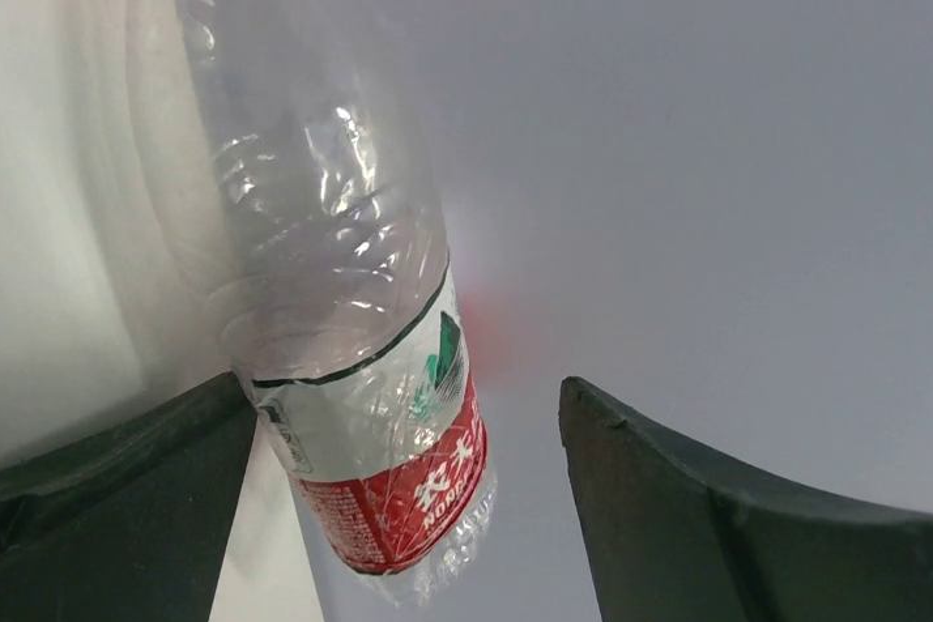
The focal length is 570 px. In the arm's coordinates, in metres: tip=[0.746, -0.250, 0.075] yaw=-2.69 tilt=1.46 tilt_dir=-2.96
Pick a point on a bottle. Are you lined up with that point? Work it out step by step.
Bottle: pixel (333, 316)
Spot straight below the gripper: (402, 384)
Offset right in the picture: about 0.001 m
Offset up in the picture: about 0.035 m
Picture right, in the arm's axes = (cos(yaw), sin(yaw)) = (cos(-2.69), sin(-2.69)) = (-0.900, -0.436)
Picture up, in the arm's axes = (-sin(yaw), cos(yaw)) = (0.436, -0.900)
Move = offset right * picture right + offset up * picture up = 0.001 * (-0.900, -0.436) + 0.035 * (0.436, -0.900) = (0.014, -0.032) m
Target = tip + move = (0.746, -0.250) + (0.014, -0.032) = (0.760, -0.282) m
Length of the move = sqrt(0.014^2 + (-0.032)^2) = 0.035 m
Lined up (within 0.02 m)? 0.035 >= 0.02, so no
